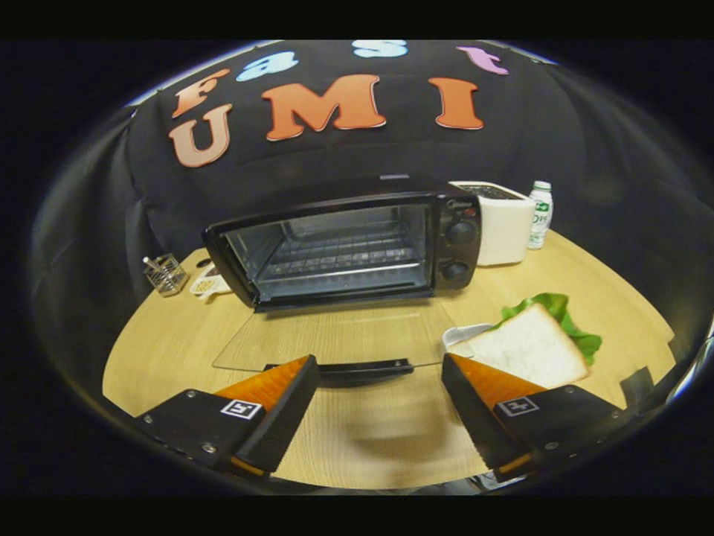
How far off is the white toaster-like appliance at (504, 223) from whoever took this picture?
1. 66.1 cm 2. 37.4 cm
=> 2
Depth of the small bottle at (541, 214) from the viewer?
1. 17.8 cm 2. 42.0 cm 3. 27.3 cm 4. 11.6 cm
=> 2
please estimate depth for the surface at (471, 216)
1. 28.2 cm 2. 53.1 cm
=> 1
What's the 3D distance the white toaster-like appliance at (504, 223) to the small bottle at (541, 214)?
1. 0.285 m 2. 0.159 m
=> 2
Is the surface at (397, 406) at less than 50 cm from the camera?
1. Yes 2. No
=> 1
